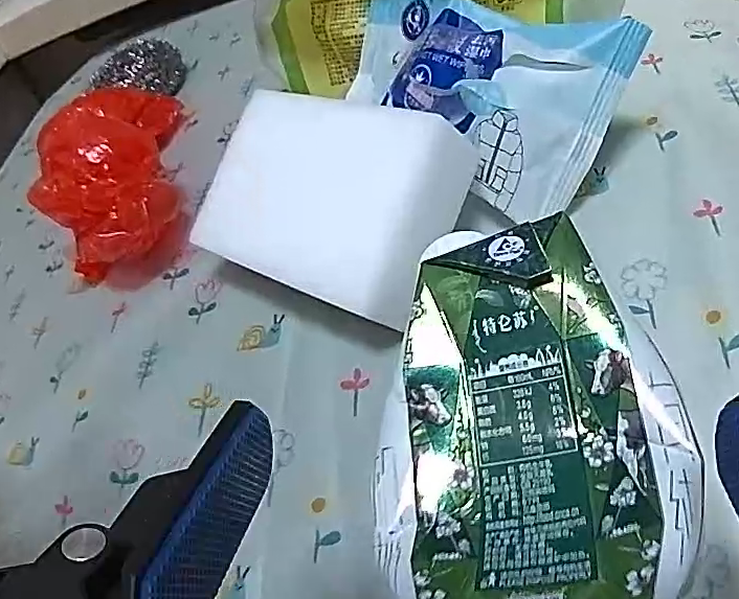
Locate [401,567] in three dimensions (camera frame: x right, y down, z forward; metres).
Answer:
(0.005, 0.062, 0.142)

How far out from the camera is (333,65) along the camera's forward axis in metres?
0.313

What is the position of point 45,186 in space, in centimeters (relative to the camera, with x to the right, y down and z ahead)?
(-16.1, -5.0, 28.7)

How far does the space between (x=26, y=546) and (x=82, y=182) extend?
6.37 inches

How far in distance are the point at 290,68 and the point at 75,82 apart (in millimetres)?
334

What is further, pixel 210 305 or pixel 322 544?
pixel 210 305

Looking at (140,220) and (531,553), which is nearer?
(531,553)

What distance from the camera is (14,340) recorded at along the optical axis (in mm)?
322

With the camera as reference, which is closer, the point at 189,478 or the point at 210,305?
the point at 189,478

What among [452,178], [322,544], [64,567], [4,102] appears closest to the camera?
[64,567]

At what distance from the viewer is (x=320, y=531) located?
19.2 cm

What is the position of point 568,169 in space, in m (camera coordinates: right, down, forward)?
(0.069, -0.045, 0.215)

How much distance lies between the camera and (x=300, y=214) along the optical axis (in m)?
0.224

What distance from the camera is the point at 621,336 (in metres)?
0.152

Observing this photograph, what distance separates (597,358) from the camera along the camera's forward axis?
0.153m

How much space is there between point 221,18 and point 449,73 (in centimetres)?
32.3

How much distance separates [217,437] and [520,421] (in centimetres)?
8.0

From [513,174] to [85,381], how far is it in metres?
0.207

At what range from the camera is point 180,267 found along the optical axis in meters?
0.296

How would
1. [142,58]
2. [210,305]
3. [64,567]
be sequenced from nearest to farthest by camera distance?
[64,567] < [210,305] < [142,58]

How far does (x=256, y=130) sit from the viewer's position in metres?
0.248

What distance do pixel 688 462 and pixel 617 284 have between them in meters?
0.081

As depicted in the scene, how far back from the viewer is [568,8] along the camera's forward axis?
24.0 cm
